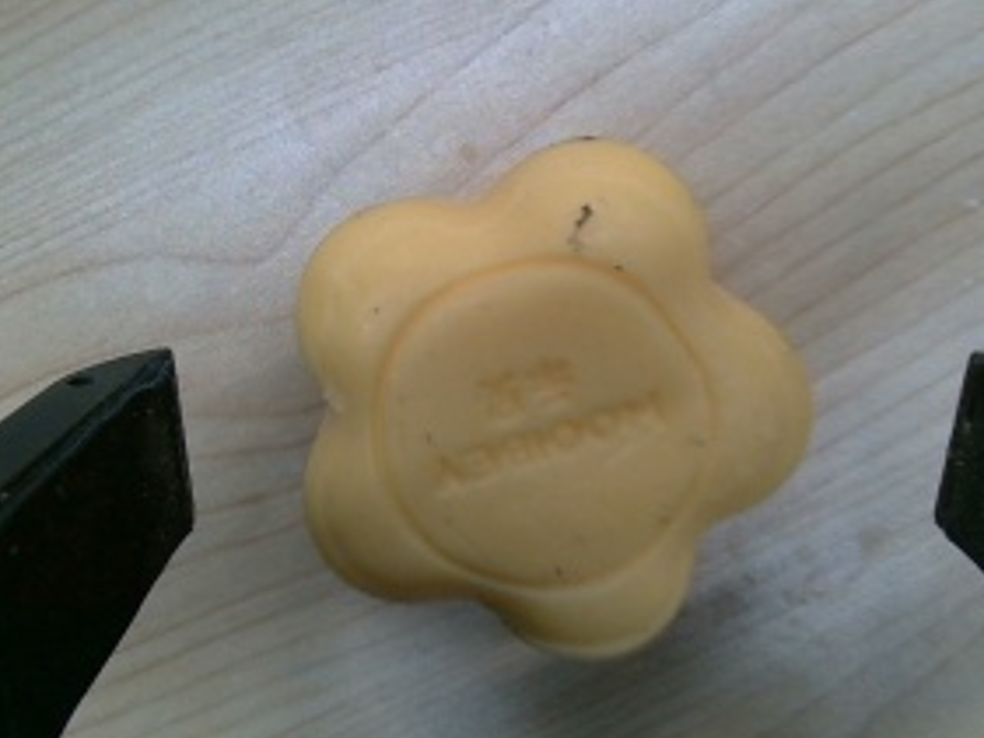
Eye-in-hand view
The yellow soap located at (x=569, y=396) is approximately 5.8 centimeters in width.
